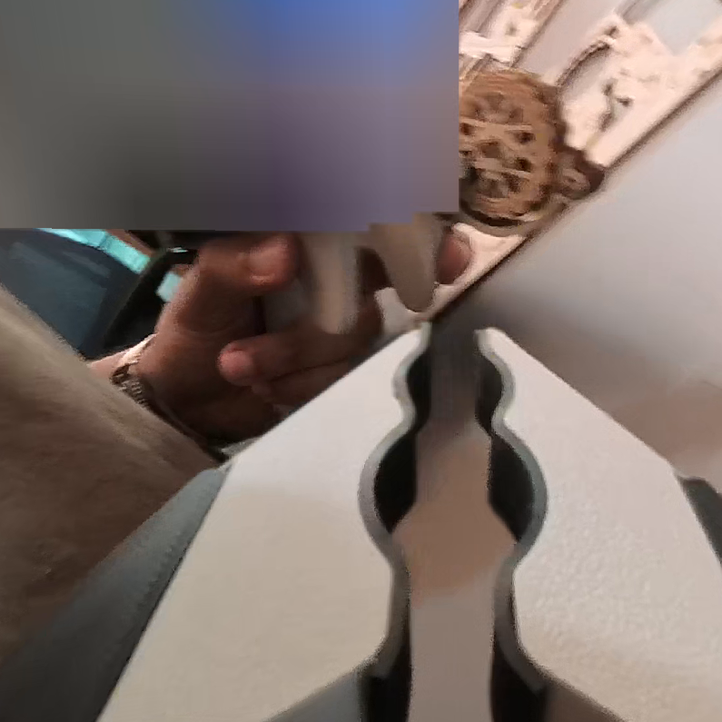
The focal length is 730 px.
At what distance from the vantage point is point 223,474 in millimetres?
97

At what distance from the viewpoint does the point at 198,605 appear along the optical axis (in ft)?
0.256

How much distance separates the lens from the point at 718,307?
17.6 cm

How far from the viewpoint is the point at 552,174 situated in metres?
0.164

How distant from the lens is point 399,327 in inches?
12.57

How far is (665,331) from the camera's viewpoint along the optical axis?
187mm

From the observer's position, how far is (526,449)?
97 millimetres
